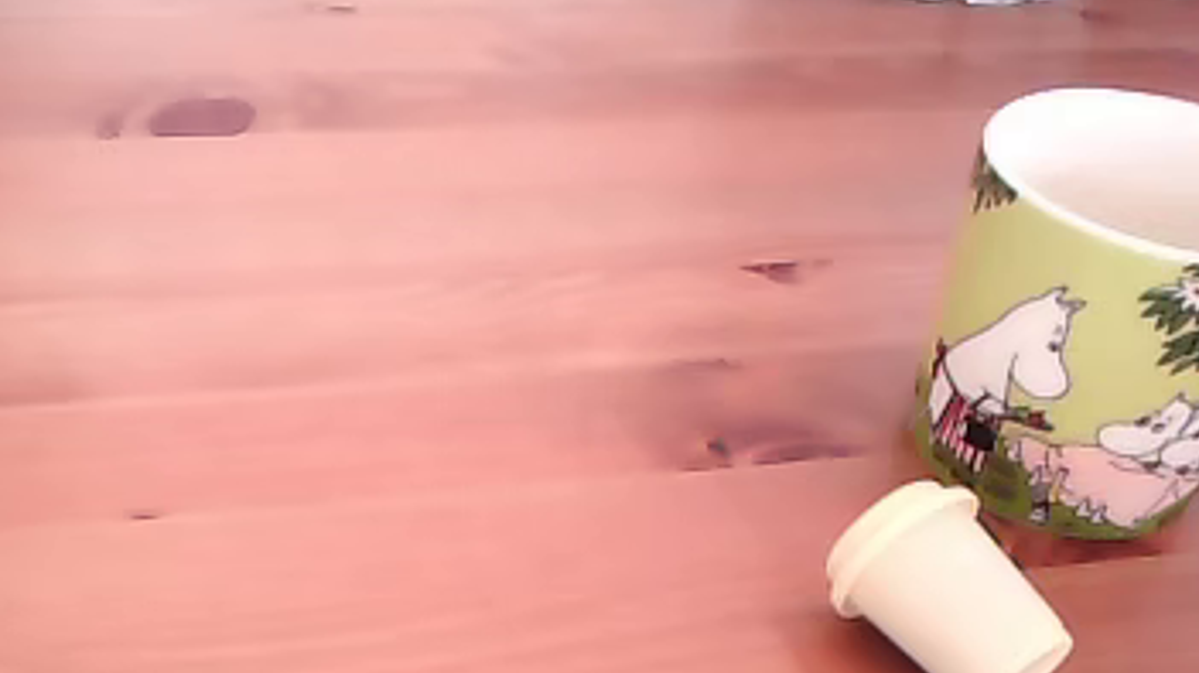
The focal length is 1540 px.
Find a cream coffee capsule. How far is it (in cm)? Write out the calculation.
Location: (944, 596)
Opposite edges: (890, 641), (1008, 559)
Size in the image = sqrt((1008 - 890)^2 + (641 - 559)^2) = 144 px
Physical size ≈ 2.9 cm
Distance = focal length * physical size / size in the image = 1540 * 2.9 / 144 = 31.0 cm
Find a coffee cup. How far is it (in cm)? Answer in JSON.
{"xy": [1149, 312], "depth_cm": 32.8}
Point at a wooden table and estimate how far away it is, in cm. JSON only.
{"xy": [162, 404], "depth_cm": 38.6}
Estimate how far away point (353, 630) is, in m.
0.33
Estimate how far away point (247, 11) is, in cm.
57.0
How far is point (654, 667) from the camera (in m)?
0.33
